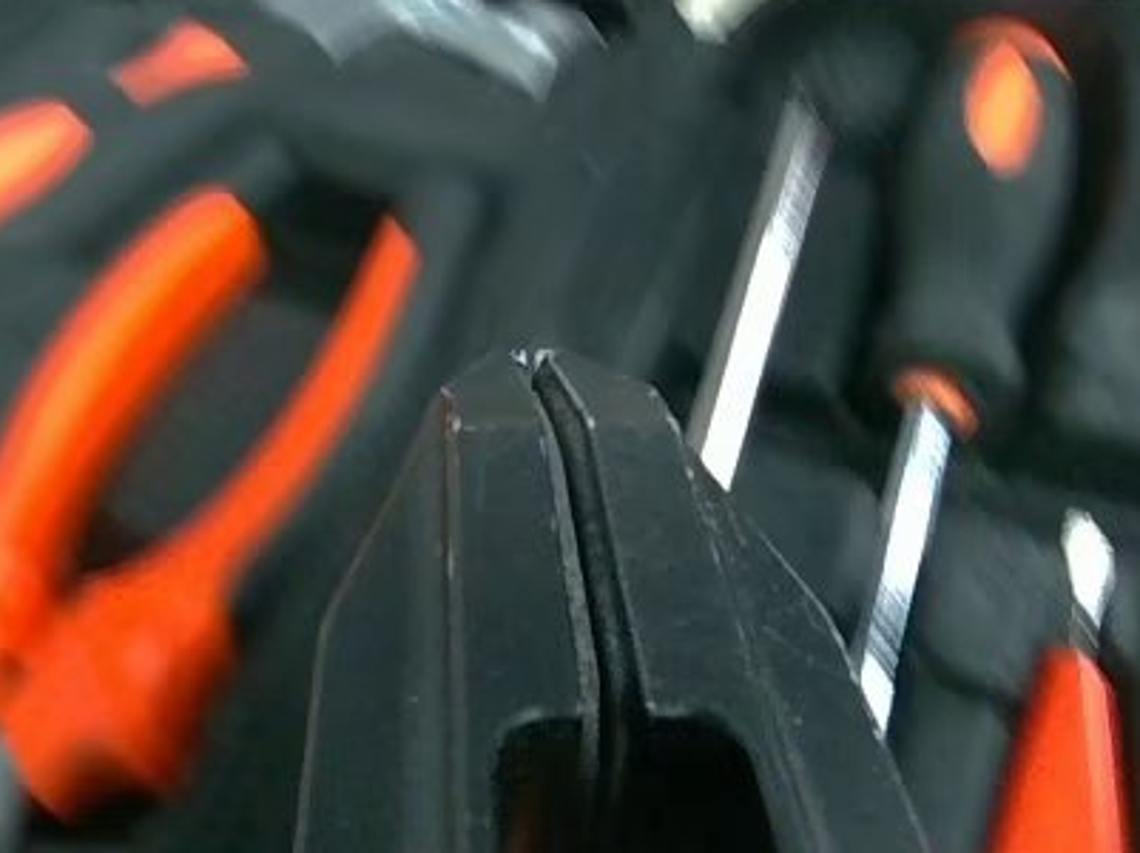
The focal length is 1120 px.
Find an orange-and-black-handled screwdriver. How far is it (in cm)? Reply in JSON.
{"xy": [987, 166], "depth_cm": 16.8}
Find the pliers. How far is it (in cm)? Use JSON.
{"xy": [15, 692], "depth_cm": 12.1}
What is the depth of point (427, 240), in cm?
16.6
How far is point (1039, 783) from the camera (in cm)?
11.0
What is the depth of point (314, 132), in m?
0.189
